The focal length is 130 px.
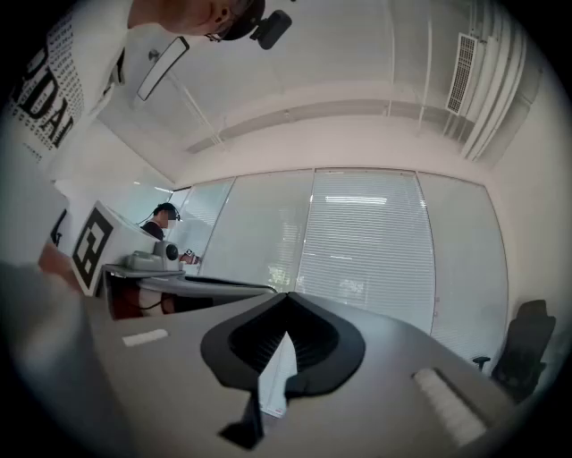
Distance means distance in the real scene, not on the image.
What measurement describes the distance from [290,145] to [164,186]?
1.65 metres

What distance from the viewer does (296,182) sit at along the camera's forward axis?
0.93 meters

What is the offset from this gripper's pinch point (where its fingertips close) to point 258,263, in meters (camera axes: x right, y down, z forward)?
(-0.173, 0.184, 0.711)

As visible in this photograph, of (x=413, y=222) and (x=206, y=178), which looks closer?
(x=413, y=222)

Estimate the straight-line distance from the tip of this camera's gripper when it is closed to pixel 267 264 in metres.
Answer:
0.73

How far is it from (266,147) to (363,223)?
1026 millimetres

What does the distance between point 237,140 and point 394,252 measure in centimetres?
172.0

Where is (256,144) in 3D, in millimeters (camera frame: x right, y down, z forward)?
(-303, -787, 1174)

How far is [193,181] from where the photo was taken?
1263mm

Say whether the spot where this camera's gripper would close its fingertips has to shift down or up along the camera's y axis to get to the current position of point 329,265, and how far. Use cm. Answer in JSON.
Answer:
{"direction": "down", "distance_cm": 16.8}

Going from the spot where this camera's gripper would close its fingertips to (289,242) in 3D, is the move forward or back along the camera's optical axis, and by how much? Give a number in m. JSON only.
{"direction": "forward", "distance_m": 0.701}

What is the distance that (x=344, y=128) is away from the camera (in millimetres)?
1006

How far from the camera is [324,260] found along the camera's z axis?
73.2 cm

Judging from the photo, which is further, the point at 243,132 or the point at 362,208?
the point at 243,132

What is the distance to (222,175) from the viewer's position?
3.750ft

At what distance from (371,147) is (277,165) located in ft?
2.57

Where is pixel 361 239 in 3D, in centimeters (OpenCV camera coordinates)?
(43.7, 8.0, 73.5)

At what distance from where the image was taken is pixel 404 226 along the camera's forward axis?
0.70 metres

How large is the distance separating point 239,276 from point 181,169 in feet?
5.46

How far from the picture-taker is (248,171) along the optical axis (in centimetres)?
107.2

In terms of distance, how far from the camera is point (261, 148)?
113.1 centimetres

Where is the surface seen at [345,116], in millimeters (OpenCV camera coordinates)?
(570, -1071, 1051)

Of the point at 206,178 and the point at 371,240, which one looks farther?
the point at 206,178

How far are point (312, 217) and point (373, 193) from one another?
0.45m

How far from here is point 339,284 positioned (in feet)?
2.22
